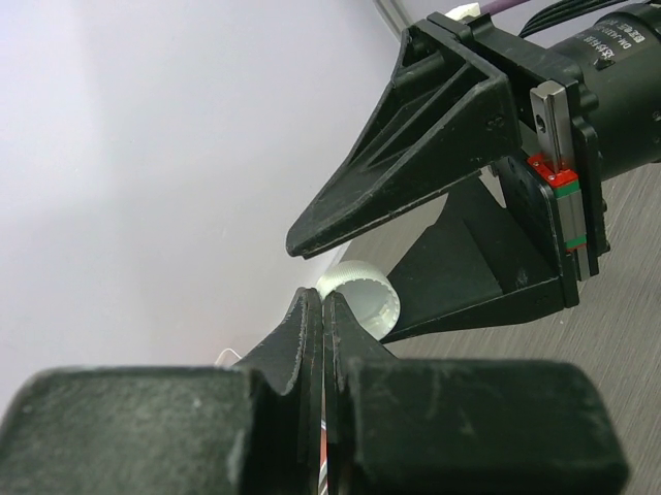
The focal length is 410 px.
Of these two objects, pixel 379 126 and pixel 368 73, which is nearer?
pixel 379 126

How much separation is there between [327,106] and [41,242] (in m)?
0.51

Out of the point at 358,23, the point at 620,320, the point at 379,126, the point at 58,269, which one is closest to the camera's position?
the point at 379,126

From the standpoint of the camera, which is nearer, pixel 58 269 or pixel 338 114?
pixel 58 269

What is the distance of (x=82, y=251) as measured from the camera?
22.75 inches

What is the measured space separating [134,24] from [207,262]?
0.36 m

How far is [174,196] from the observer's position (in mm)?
634

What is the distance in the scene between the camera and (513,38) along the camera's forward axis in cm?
14.2

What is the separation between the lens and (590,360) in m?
0.43

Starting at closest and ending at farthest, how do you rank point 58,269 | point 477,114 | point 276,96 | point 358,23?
point 477,114
point 58,269
point 276,96
point 358,23

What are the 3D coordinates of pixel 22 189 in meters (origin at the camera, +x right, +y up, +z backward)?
(-0.406, 0.080, -0.527)

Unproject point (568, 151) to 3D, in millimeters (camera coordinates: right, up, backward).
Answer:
(70, 29, -119)

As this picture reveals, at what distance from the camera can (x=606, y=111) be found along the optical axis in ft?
0.43

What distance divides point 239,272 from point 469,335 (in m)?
0.40

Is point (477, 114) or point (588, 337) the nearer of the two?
point (477, 114)

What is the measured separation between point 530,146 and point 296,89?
25.50 inches

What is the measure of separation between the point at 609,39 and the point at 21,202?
638mm

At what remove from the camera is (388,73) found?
820 mm

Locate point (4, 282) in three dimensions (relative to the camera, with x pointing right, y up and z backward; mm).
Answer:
(-435, -43, -534)

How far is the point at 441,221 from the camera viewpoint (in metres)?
0.19

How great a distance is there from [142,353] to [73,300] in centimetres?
13.5

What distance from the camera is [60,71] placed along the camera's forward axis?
52.6 centimetres

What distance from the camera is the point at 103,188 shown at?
0.58 metres
